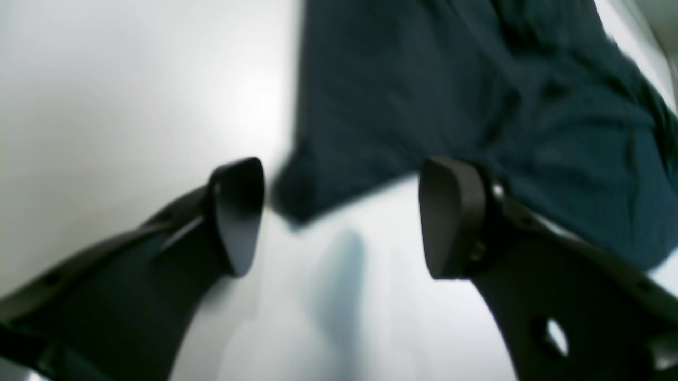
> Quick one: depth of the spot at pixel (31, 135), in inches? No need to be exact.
4
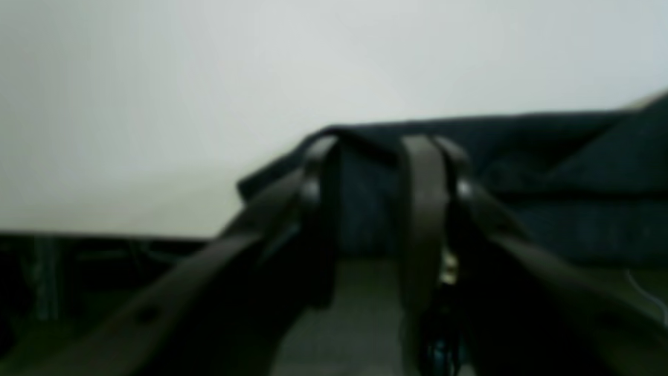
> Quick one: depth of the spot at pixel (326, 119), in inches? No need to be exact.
5
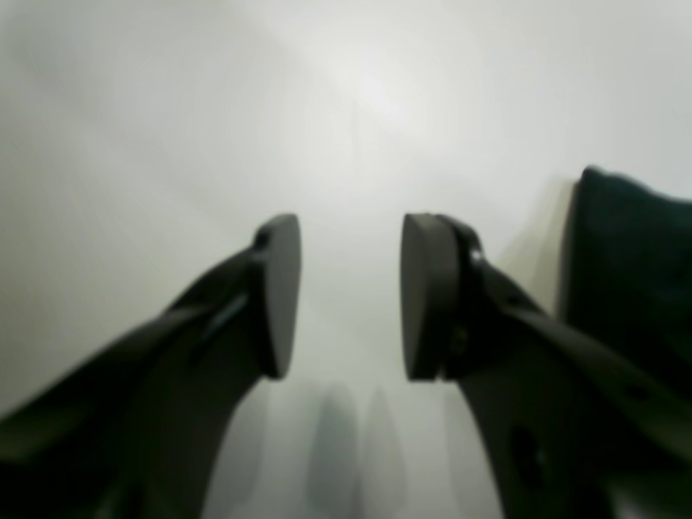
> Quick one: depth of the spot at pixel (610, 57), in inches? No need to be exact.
10
